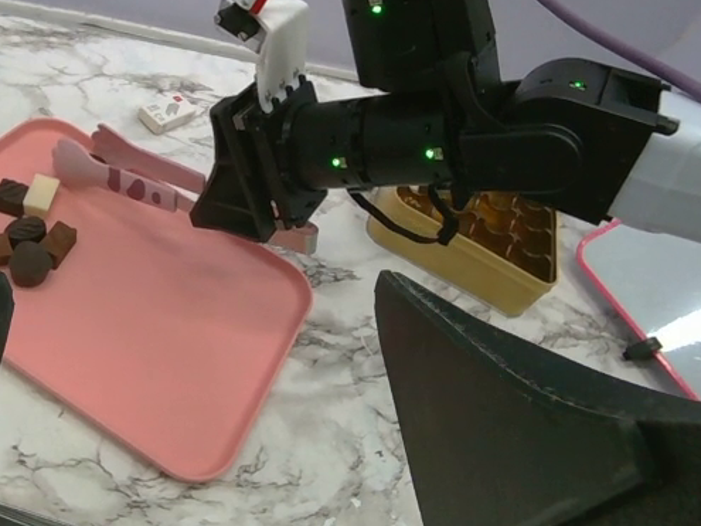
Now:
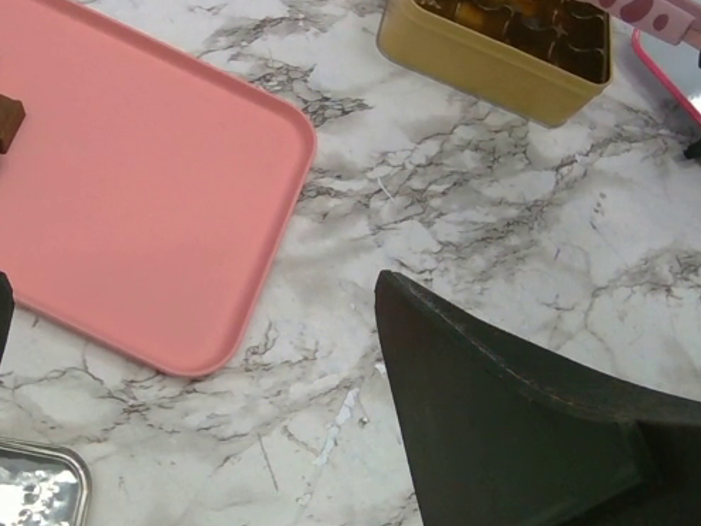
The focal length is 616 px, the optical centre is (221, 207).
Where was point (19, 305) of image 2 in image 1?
[48, 394]
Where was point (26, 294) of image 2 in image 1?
[56, 384]
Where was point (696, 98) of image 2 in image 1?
[629, 308]
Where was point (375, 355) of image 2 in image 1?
[352, 489]
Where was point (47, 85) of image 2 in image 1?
[97, 221]
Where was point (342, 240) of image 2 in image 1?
[328, 384]
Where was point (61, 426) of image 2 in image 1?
[71, 510]
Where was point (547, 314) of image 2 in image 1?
hidden
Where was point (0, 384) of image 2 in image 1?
[23, 464]
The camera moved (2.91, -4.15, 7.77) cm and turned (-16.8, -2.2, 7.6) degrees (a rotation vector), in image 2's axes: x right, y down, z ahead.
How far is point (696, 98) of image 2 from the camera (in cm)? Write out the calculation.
Match in image 1: (629, 308)
Lens distortion: small
With the camera's turn undone = (629, 308) rotated by (16.8, 2.2, -7.6) degrees = (665, 68)
Shift in x = 665 - 696 = -31 px
Pixels from centre = 665 - 221 = 444 px
Depth = (focal length * move right - pixels from centre * move ahead) / shift = (616 * 2.91 - 444 * 7.77) / (-31) = (1792.56 - 3449.88) / (-31) = -1657.32 / (-31) = 53.5 cm
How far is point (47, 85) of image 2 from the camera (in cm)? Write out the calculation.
Match in image 1: (97, 221)
Lens distortion: small
With the camera's turn undone = (97, 221) rotated by (16.8, 2.2, -7.6) degrees = (109, 53)
Shift in x = 109 - 47 = 62 px
Pixels from centre = 109 - 221 = -112 px
Depth = (focal length * move right - pixels from centre * move ahead) / shift = (616 * 2.91 - (-112) * 7.77) / 62 = (1792.56 - (-870.24)) / 62 = 2662.8 / 62 = 42.9 cm
